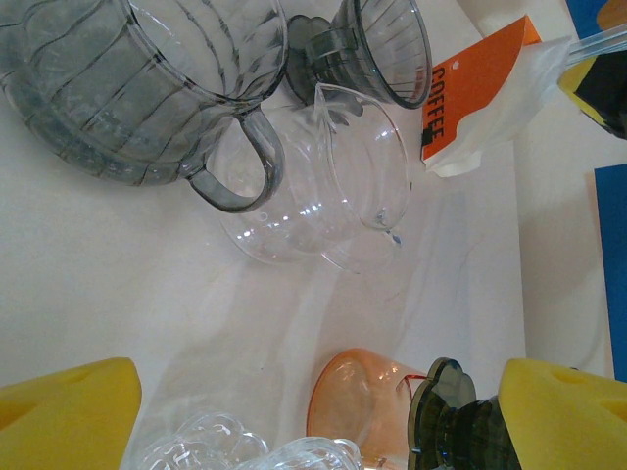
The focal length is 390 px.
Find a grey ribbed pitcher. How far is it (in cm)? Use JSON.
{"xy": [131, 87], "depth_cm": 14.0}
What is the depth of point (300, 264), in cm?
29.7
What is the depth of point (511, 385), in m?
0.089
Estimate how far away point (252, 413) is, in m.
0.251
